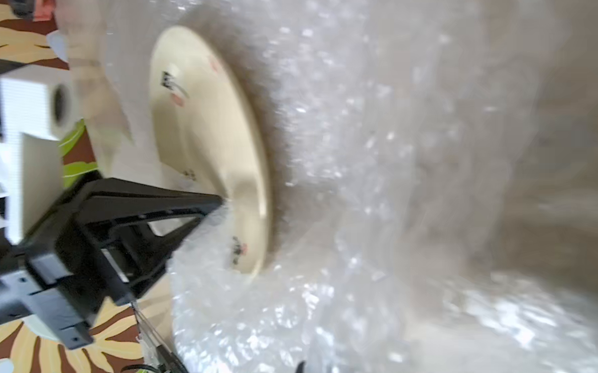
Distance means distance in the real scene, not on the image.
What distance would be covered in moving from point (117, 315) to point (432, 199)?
823 millimetres

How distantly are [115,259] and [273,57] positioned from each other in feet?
0.488

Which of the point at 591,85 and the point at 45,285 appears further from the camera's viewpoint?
the point at 45,285

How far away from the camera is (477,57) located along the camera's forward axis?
0.089 m

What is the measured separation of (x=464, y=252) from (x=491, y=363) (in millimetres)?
37

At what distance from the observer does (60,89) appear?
17.7 cm

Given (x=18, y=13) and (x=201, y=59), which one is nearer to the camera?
(x=201, y=59)

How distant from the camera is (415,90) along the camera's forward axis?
105mm

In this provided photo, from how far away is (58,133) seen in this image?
0.181m

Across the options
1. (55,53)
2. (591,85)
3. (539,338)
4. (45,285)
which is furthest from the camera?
(55,53)

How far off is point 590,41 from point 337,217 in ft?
0.319

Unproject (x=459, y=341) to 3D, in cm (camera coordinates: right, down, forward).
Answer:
(5.7, 5.1, 11.7)

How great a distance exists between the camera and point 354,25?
0.116 metres

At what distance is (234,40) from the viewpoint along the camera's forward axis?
0.577 feet

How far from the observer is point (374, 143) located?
122 mm

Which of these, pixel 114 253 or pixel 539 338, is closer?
pixel 539 338

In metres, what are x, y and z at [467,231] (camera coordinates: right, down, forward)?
(0.053, 0.013, 0.105)

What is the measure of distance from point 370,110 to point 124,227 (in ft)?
0.545

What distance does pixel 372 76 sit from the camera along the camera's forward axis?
11.5 centimetres

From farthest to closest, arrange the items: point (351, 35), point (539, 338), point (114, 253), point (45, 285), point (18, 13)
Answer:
point (18, 13) → point (114, 253) → point (45, 285) → point (351, 35) → point (539, 338)

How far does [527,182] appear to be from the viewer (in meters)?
0.088

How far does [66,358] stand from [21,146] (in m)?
0.711

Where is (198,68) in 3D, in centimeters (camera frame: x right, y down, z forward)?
(-5.9, -6.5, 20.1)
